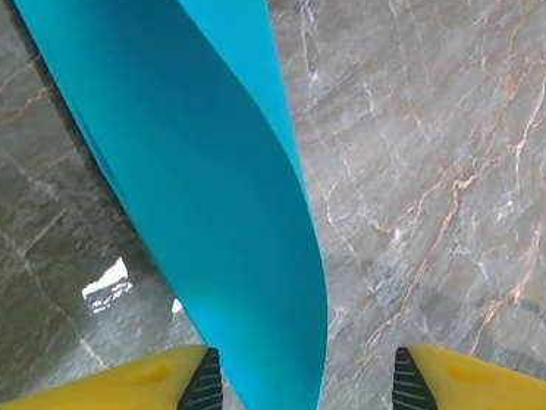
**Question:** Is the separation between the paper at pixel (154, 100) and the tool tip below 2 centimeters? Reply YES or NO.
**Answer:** NO

